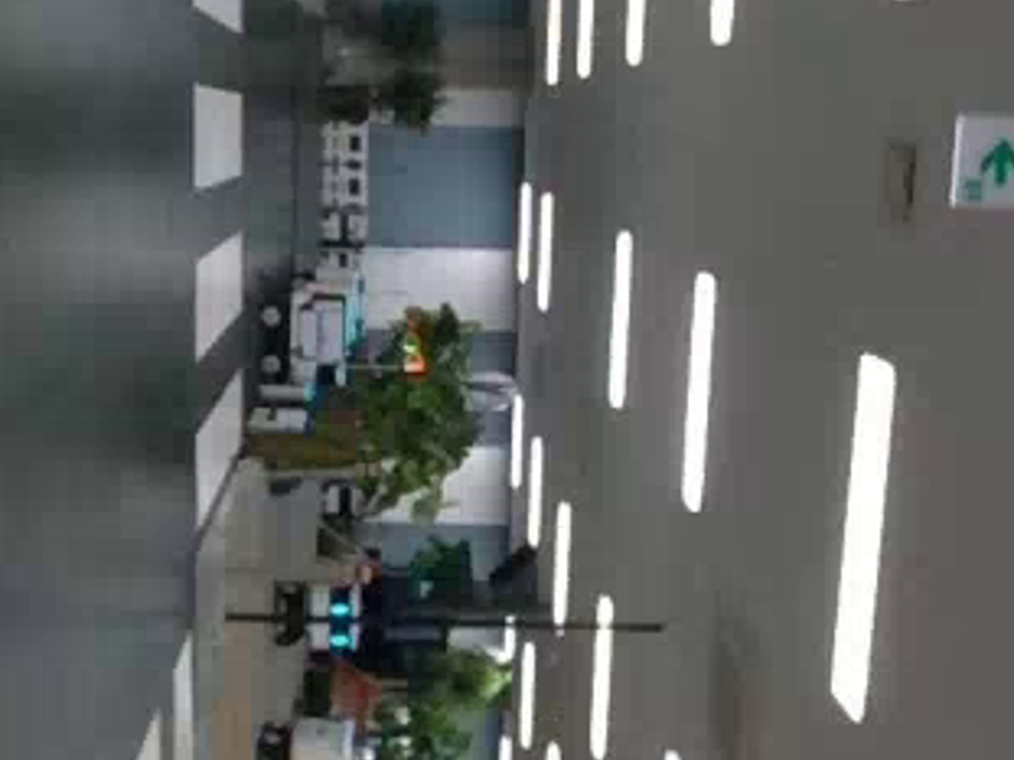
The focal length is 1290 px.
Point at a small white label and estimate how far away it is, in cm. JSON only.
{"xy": [1005, 151], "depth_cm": 308.0}
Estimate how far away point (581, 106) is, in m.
10.29
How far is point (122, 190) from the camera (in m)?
4.98
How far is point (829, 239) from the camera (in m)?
4.84
